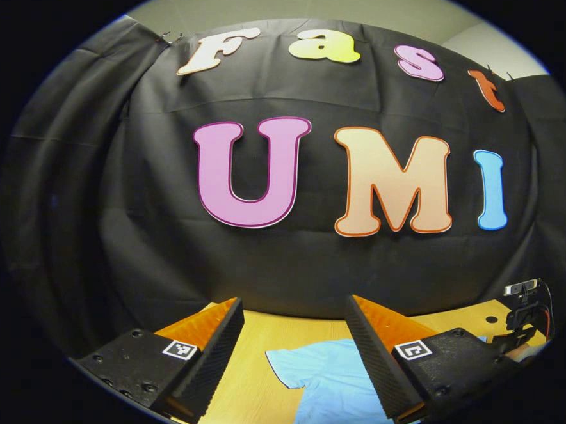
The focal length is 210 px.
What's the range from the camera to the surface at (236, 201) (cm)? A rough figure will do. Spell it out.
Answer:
Fifty centimetres.
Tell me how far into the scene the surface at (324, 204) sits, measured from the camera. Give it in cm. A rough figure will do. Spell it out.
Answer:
Forty-seven centimetres.
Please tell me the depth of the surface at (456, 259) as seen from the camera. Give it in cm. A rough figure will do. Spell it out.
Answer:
Forty-two centimetres.
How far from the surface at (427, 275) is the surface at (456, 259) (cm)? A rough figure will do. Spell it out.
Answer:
Eleven centimetres.
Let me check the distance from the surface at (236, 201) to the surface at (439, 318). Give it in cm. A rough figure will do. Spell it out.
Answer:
Seventy-three centimetres.
